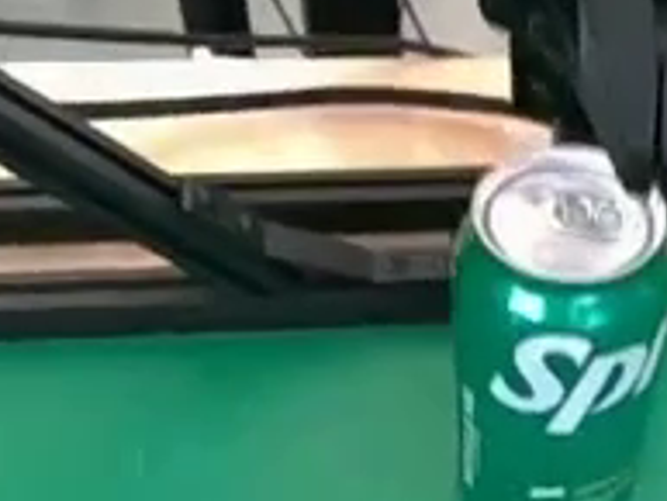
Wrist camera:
Prompt: Can you tell how far the point at (627, 378) is from the camera? Use millimetres. Roughly is fine. Answer in JSON.
Response: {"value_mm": 309}

Prompt: What's the depth of the point at (482, 361) in this frame? Use millimetres. Roughly is fine. Answer in JSON.
Response: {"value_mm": 320}

Prompt: please estimate depth for the point at (184, 288)
Use millimetres. Roughly is fine. Answer in JSON.
Response: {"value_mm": 447}

Prompt: How far away does the point at (84, 133) sit from the point where this was shot? Use millimetres. Roughly is fine. Answer in JSON.
Response: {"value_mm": 405}

Prompt: What's the camera's distance to the point at (437, 433)? Use millimetres. Roughly is fine. Answer in JSON.
Response: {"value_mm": 407}

Prompt: I'm trying to figure out if the point at (205, 492) or the point at (637, 157) is closer to the camera. Which? Answer in JSON.
Response: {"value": "point at (637, 157)"}

Prompt: how far away is the point at (482, 361) from the point at (627, 378)
Use millimetres. Roughly is fine. Answer in JSON.
Response: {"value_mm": 42}

